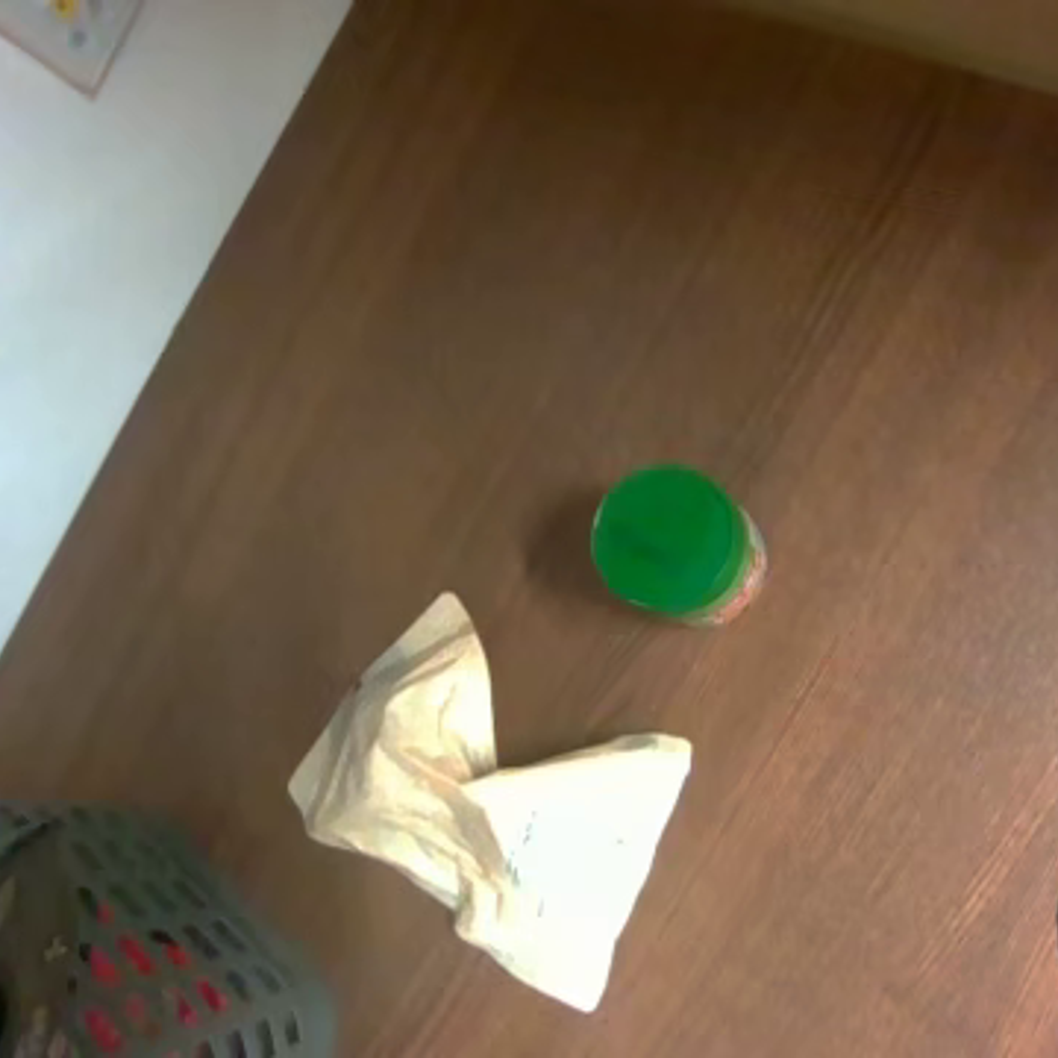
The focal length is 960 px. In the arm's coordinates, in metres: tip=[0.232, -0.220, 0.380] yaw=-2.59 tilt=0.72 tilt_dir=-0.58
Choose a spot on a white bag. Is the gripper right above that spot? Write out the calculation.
White bag: at (521, 841)
Where the gripper would land: (869, 761)
Offset right in the picture ≈ -0.157 m
Offset up in the picture ≈ -0.038 m
Picture right, in the arm's axes = (cos(yaw), sin(yaw)) = (cos(-2.59), sin(-2.59)) = (-0.852, -0.524)
Picture up, in the arm's axes = (-sin(yaw), cos(yaw)) = (0.524, -0.852)
Move = offset right · picture right + offset up · picture up = -0.157 · (-0.852, -0.524) + (-0.038) · (0.524, -0.852) = (0.114, 0.115) m
New position = tip + move = (0.232, -0.220) + (0.114, 0.115) = (0.346, -0.105) m
Distance to move = √(0.114² + 0.115²) = 0.162 m
Lined up (within 0.02 m)? 0.162 ≥ 0.02, so no
